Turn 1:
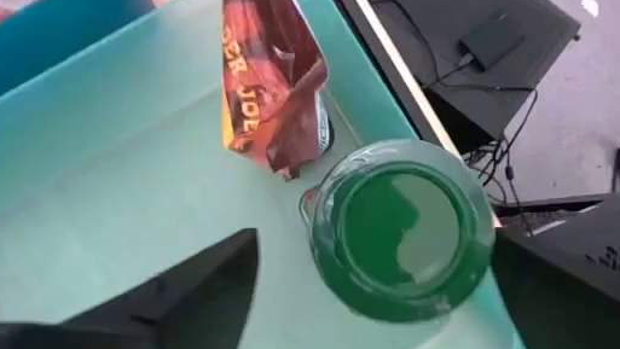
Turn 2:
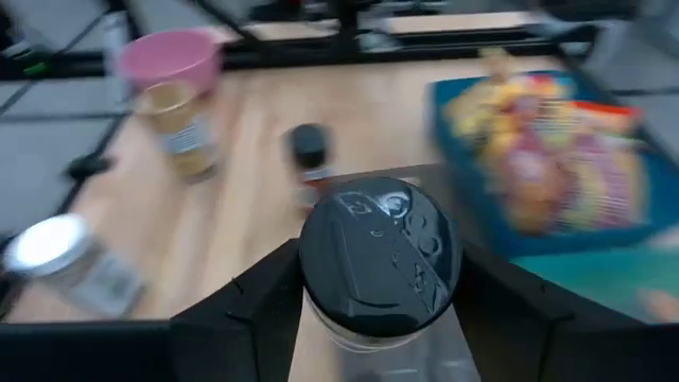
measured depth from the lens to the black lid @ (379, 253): 8.3 centimeters
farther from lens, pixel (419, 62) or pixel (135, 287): pixel (419, 62)
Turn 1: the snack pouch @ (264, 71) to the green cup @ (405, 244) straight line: 5.1 centimeters
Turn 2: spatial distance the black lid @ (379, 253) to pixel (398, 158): 37.8 centimeters
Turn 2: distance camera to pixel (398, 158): 45.1 centimeters
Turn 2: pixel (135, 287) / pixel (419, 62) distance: 54.2 centimeters
